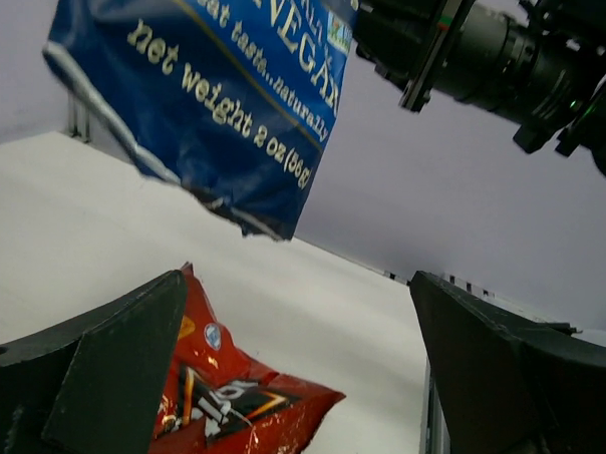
Checking: how far is pixel (x=335, y=306) from my camera right now?
51.5 cm
What's the distance between pixel (x=526, y=87) and pixel (x=335, y=306)?
34.5 cm
Does pixel (x=361, y=317) appear deeper in the image than pixel (x=199, y=129)? Return a boolean.
true
What's the depth of pixel (x=526, y=87) in this frame?
24.9 cm
Could you figure out which of pixel (x=62, y=229) and pixel (x=2, y=301) is farther away?
pixel (x=62, y=229)
I'd like the distance from the camera to pixel (x=167, y=311).
12.7 cm
What's the spatial distance between pixel (x=199, y=129) and pixel (x=361, y=317)?
42.4 cm
how far is pixel (x=167, y=311) from pixel (x=2, y=301) in real life
35.9 cm
